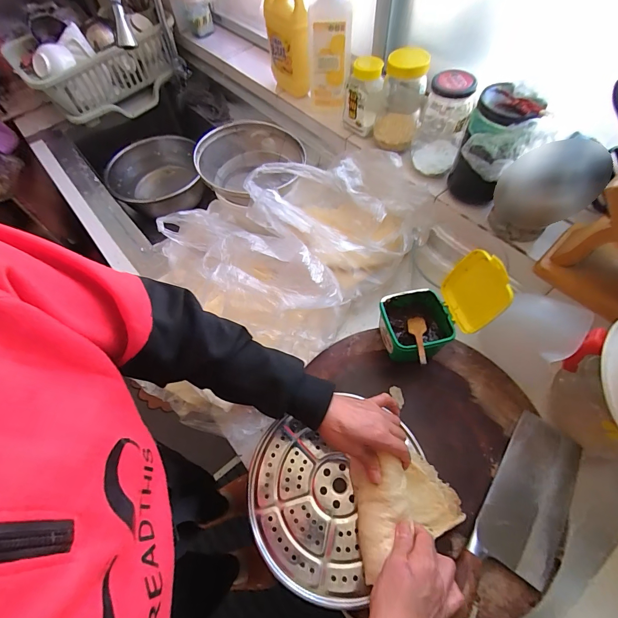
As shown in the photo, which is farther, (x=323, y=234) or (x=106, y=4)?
(x=106, y=4)

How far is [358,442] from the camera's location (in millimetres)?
411

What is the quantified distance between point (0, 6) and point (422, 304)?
1.446 m

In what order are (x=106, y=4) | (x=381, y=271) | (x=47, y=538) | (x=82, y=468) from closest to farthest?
(x=47, y=538) < (x=82, y=468) < (x=381, y=271) < (x=106, y=4)

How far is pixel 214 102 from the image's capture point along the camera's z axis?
103.0cm

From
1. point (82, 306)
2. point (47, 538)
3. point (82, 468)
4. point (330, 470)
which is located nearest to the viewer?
point (47, 538)

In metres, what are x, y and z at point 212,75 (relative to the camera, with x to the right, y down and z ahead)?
(-0.307, -0.743, 1.061)

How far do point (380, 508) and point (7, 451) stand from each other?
37.9 centimetres

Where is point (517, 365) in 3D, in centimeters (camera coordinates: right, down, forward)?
(32.3, 8.7, 53.2)

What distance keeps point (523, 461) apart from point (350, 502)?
246 mm

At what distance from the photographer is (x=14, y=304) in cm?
21.2

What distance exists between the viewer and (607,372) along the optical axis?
42.2 centimetres

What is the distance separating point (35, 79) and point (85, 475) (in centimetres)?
113.9

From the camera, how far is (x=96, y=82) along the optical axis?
3.153ft

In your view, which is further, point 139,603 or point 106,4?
point 106,4

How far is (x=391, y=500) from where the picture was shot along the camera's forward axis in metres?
0.418

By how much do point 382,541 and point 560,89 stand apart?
1.438m

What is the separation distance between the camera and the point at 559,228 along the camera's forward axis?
2.085 ft

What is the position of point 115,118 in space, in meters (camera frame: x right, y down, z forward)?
(-0.613, -0.602, 1.058)

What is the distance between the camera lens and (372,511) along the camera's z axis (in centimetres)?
42.0

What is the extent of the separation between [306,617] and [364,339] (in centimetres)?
104.7

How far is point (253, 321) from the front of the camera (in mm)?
425

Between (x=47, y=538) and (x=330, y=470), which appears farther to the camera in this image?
(x=330, y=470)
